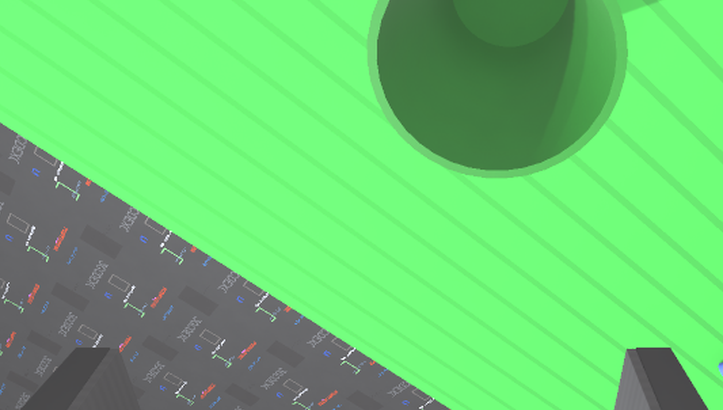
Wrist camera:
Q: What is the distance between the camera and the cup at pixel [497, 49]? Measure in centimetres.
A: 25.0 cm
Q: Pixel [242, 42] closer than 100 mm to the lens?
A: no
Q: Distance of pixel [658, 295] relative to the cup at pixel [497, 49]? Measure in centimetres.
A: 16.2 cm
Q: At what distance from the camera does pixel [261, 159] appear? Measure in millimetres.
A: 322 mm
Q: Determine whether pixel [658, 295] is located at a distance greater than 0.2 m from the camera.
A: yes
